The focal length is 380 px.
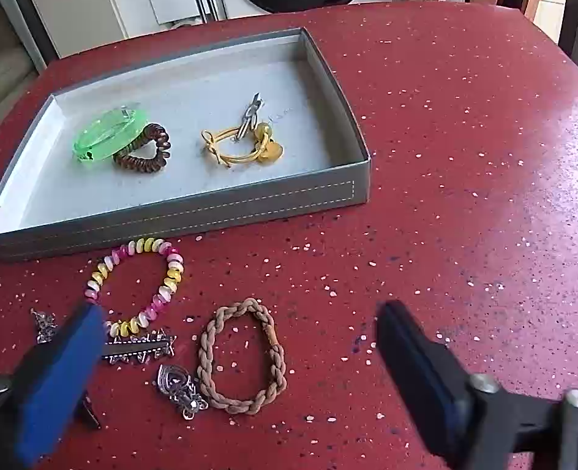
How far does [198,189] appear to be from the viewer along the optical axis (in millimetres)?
262

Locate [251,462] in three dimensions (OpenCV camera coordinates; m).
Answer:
(-0.014, 0.110, 0.157)

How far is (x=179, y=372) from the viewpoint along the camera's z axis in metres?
0.184

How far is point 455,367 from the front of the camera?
7.8 centimetres

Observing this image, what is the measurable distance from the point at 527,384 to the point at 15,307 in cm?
33.3

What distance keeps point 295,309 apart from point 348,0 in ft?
4.133

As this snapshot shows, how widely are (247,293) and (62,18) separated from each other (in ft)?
3.724

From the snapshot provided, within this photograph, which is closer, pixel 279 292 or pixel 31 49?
pixel 279 292

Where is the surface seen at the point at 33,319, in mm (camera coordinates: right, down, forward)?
(-174, 63, 214)

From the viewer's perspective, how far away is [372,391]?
17.3cm

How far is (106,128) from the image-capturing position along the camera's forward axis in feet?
1.007

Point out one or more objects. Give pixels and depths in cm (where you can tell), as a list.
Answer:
- braided brown bracelet [242,356]
- pink-and-yellow beaded bracelet [138,285]
- grey tray [180,208]: 22.0 cm
- silver bar clip [138,346]: 19.1 cm

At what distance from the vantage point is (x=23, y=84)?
960 mm

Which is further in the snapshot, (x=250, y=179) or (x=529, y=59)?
(x=529, y=59)

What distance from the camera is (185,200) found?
0.215 meters

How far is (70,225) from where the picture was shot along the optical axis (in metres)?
0.216

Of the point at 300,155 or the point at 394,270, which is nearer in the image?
the point at 394,270

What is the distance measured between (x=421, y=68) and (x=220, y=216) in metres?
0.255
